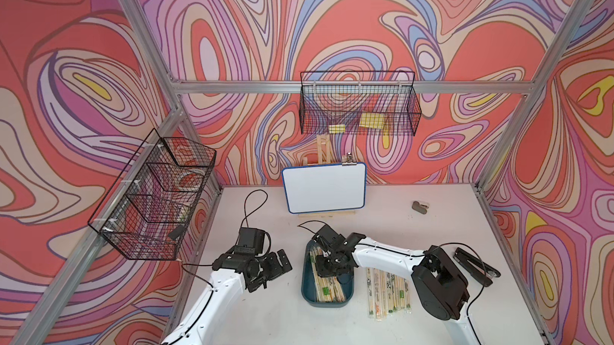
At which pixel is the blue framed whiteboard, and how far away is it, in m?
(312, 193), 1.046 m
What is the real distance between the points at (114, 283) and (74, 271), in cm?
16.2
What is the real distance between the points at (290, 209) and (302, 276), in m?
0.293
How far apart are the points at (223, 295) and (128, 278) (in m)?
0.426
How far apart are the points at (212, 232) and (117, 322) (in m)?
0.428
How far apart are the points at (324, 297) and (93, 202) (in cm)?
64.9
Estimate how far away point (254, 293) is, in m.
0.777
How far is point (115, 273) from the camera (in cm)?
69.8
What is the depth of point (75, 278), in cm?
56.6
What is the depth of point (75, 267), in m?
0.561
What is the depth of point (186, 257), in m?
1.026
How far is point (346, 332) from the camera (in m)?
0.838
